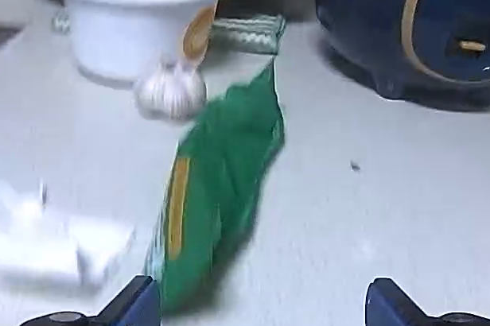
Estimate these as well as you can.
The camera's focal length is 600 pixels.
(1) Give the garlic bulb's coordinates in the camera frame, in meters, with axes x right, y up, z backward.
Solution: (-0.062, 0.037, -0.420)
